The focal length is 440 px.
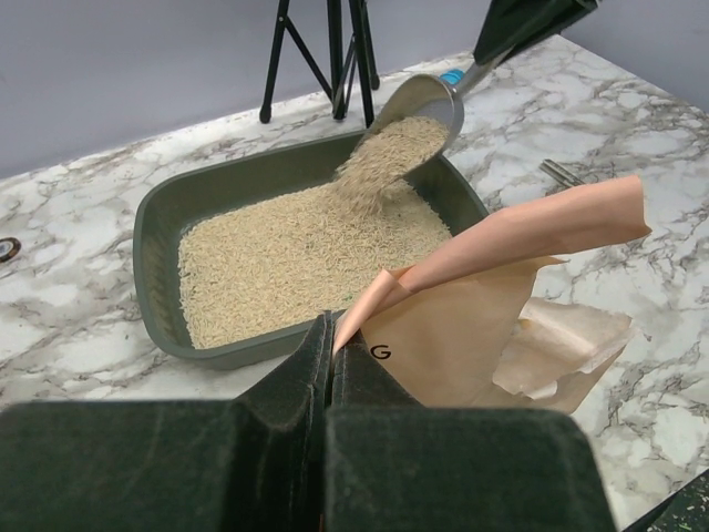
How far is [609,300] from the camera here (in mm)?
457

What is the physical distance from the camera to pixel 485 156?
24.21 inches

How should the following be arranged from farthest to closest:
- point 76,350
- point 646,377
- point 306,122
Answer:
1. point 306,122
2. point 76,350
3. point 646,377

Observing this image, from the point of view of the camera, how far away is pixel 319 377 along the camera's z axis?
0.092m

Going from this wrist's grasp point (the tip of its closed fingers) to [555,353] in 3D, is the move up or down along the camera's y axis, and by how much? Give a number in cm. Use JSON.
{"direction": "down", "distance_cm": 2.4}

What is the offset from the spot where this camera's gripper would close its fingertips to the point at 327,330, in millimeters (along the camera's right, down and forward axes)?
(-3, -1, -21)

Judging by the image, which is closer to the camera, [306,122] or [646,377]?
[646,377]

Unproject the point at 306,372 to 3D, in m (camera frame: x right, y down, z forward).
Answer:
(-0.011, 0.022, 0.094)

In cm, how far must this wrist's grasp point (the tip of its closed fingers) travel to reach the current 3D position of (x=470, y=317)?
4.5

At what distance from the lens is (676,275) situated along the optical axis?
0.476 meters

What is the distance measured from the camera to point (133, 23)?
0.562 metres

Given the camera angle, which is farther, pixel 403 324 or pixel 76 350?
pixel 76 350

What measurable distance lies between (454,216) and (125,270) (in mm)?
387

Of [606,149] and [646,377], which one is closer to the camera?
[646,377]

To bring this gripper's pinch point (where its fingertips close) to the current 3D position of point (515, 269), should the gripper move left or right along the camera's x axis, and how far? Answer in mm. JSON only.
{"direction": "right", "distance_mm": 57}

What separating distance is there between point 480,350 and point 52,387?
0.426 m

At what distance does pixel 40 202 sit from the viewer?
0.576 meters

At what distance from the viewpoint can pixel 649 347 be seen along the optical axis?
0.422 metres

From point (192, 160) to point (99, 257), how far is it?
0.197 metres

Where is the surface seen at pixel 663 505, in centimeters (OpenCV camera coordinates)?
(24.1, 18.5, 33.8)

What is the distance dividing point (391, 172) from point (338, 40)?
0.249m

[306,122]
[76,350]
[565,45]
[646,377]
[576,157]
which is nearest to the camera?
[646,377]

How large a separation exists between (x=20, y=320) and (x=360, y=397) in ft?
1.710

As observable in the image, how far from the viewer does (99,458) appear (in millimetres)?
31

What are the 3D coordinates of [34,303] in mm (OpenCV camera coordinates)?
(-354, 35, 471)

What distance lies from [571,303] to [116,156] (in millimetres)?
642

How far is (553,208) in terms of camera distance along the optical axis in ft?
0.354
